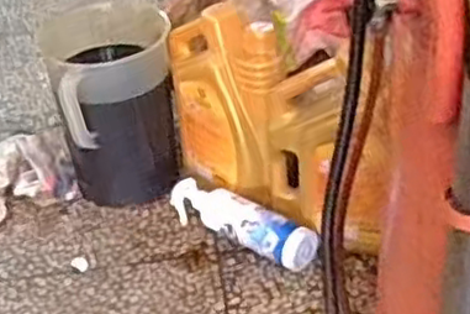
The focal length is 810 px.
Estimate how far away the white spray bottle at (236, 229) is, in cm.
118.8
